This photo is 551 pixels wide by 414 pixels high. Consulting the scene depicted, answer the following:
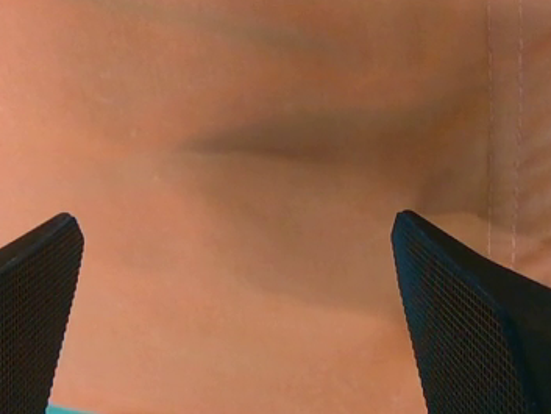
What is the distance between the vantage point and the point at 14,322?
112mm

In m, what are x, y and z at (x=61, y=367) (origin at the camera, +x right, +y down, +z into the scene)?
(-0.090, 0.067, 0.263)

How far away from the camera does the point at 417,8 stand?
0.136 meters

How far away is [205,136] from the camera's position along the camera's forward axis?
0.173 m

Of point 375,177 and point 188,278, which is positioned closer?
point 375,177

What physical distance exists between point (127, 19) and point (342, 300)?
0.105 m

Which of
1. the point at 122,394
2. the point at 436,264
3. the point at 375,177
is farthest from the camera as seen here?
the point at 122,394

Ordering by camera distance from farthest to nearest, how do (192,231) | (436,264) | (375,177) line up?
(192,231)
(375,177)
(436,264)

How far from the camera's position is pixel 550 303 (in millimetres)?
92

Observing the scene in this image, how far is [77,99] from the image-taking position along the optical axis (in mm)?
178

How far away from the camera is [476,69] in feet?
0.461

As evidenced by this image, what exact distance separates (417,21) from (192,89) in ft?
0.204

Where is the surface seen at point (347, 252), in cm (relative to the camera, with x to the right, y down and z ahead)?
(2.1, 1.3, 18.3)

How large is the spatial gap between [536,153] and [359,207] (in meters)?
0.047

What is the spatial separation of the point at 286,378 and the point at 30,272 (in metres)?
0.126

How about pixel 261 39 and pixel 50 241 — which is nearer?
pixel 50 241

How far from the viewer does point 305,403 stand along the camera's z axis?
229mm

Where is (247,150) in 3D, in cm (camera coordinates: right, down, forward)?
(-0.8, -1.6, 17.2)

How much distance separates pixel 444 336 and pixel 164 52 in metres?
0.099

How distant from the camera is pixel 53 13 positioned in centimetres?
16.4

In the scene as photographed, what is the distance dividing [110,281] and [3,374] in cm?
11.4

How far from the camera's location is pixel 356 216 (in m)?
0.175

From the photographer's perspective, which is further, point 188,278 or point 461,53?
point 188,278
